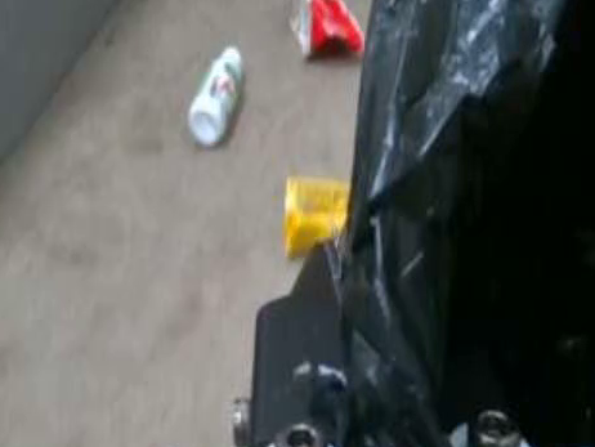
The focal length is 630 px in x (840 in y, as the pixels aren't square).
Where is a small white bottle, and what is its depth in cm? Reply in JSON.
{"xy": [209, 119], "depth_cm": 77.1}
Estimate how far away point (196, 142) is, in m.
0.808
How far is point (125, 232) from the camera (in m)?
0.715
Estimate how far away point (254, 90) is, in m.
0.870
